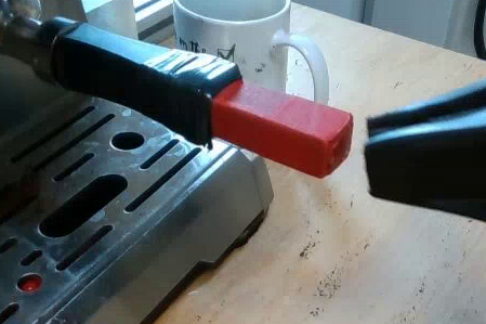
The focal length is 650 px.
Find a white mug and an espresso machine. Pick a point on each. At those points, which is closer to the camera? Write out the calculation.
White mug: pixel (218, 29), depth ~ 42.9 cm
Espresso machine: pixel (86, 209), depth ~ 35.1 cm
Depths: 35.1 < 42.9
Answer: espresso machine
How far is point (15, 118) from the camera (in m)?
0.39
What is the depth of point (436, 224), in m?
0.44
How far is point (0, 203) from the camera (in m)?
0.34
